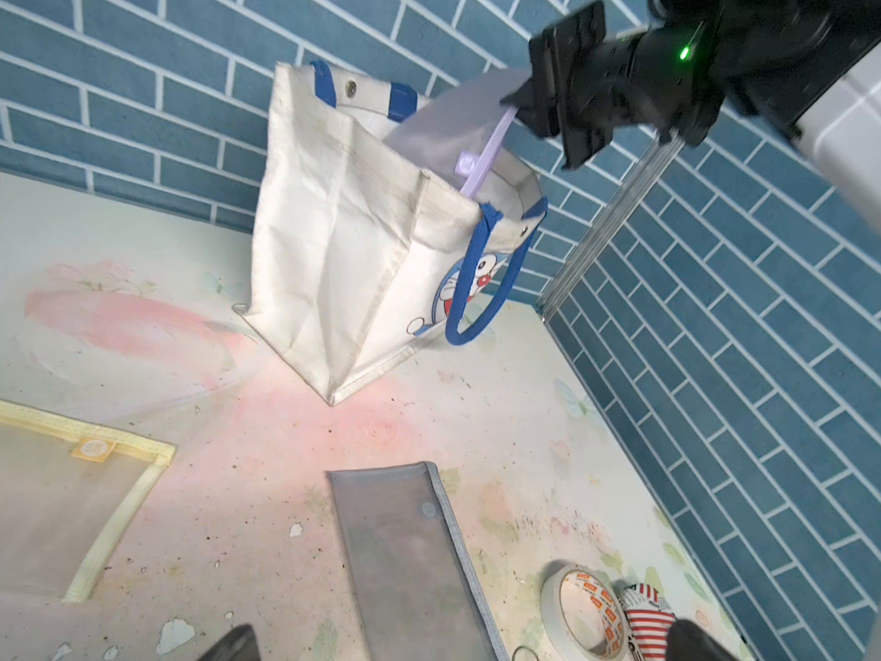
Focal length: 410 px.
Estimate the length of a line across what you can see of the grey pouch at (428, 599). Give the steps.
Real size ~ 11.3 cm
Edge pixels: (360, 616), (479, 587)
Apparent size = sqrt((479 - 360)**2 + (616 - 587)**2) = 122 px
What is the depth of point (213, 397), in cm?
37.9
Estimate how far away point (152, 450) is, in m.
0.323
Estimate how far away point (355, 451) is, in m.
0.421
